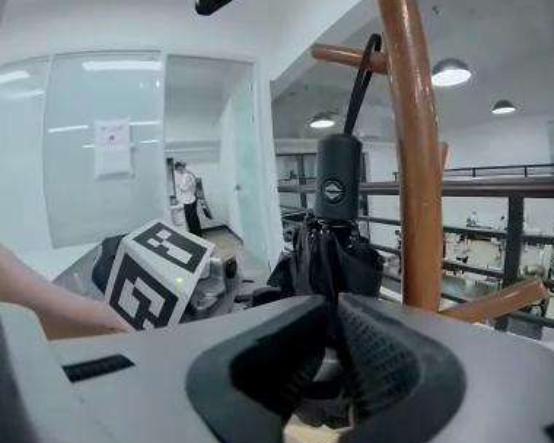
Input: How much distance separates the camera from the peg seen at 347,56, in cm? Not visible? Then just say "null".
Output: Approximately 15 cm.
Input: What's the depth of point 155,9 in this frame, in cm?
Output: Approximately 156 cm.
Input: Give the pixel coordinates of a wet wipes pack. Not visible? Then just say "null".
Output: null
